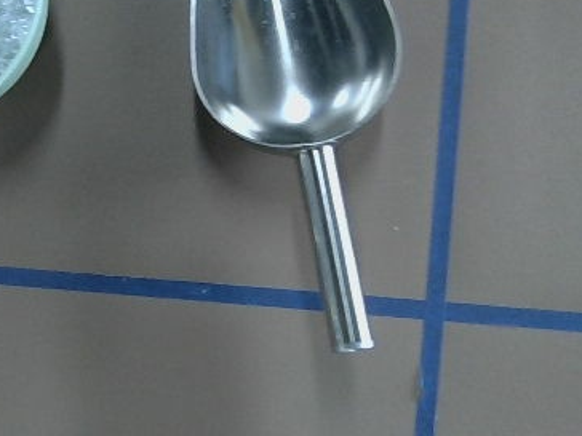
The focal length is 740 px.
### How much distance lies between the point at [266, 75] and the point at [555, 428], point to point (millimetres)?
230 mm

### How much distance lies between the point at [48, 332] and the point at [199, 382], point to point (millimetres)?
85 mm

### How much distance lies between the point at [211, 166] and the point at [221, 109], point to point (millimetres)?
47 mm

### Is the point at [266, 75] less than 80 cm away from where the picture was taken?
yep

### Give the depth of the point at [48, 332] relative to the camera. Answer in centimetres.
38.6 cm

